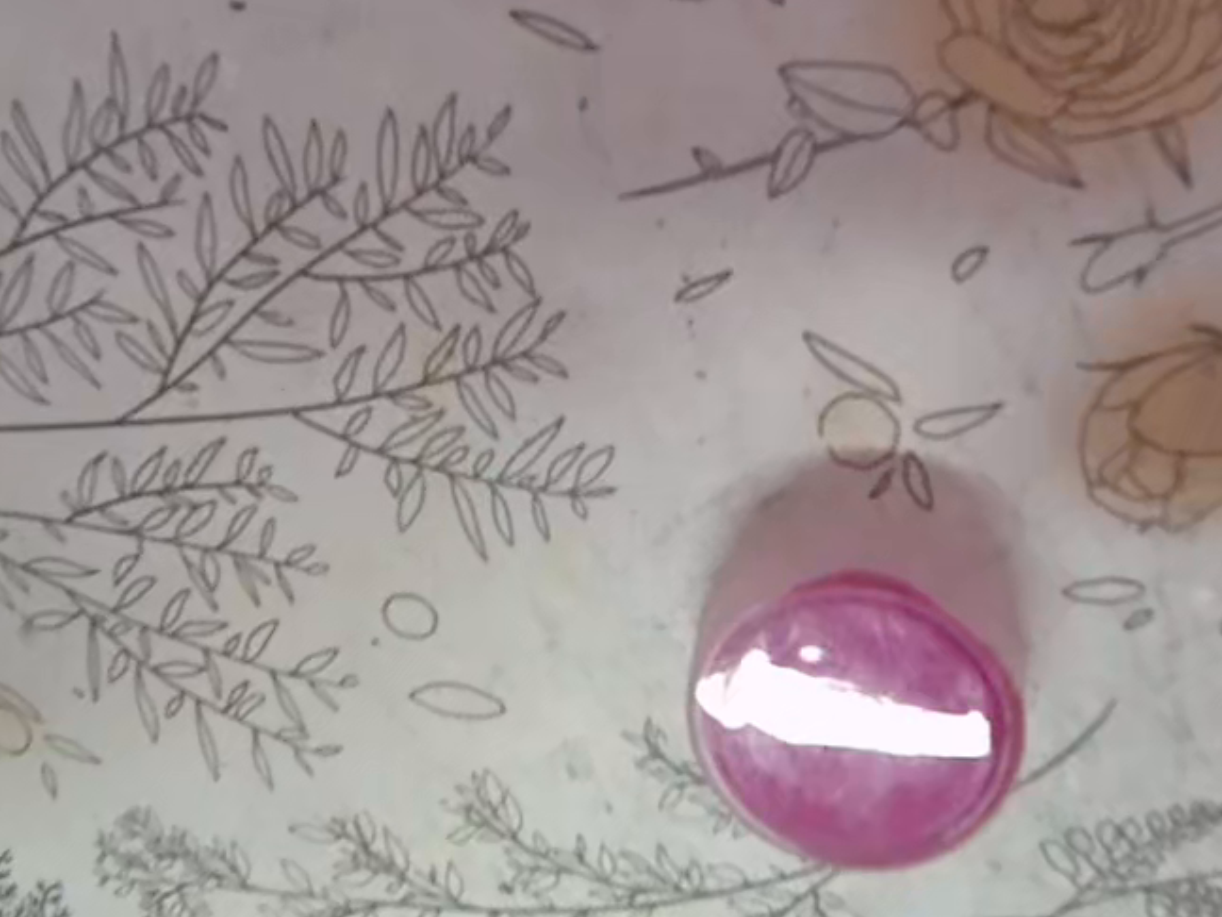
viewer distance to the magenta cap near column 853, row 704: 4.9in
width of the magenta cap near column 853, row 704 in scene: 1.2in
